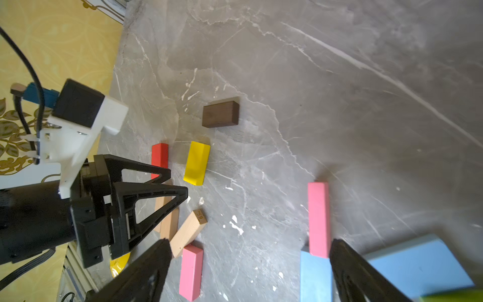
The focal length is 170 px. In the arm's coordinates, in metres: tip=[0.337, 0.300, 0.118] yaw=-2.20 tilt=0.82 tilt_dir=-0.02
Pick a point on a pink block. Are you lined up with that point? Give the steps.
Pink block: at (317, 219)
Where the gripper would land, going straight down: (299, 217)
Error right in the image: about 0.023 m
Error up in the image: about 0.006 m
Image right, in the arm's axes = (cos(yaw), sin(yaw)) = (cos(-2.20), sin(-2.20)) = (-0.589, -0.808)
Image up, in the arm's axes = (-sin(yaw), cos(yaw)) = (0.808, -0.589)
Move = error right * image right + error up * image up = 0.023 * (-0.589, -0.808) + 0.006 * (0.808, -0.589) = (-0.009, -0.022) m
New position = tip + move = (0.337, 0.300) + (-0.009, -0.022) = (0.328, 0.278) m
Distance to move = sqrt((-0.009)^2 + (-0.022)^2) = 0.024 m
Lined up (within 0.02 m)? 0.024 >= 0.02, so no
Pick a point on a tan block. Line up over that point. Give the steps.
Tan block: at (188, 232)
Where the gripper would land, going straight down: (299, 217)
Error right in the image: about -0.160 m
Error up in the image: about -0.033 m
Image right, in the arm's axes = (cos(yaw), sin(yaw)) = (cos(-2.20), sin(-2.20)) = (-0.589, -0.808)
Image up, in the arm's axes = (-sin(yaw), cos(yaw)) = (0.808, -0.589)
Move = error right * image right + error up * image up = -0.160 * (-0.589, -0.808) + (-0.033) * (0.808, -0.589) = (0.068, 0.149) m
New position = tip + move = (0.337, 0.300) + (0.068, 0.149) = (0.405, 0.449) m
Distance to move = sqrt(0.068^2 + 0.149^2) = 0.164 m
Lined up before moving (within 0.02 m)? 0.164 >= 0.02, so no
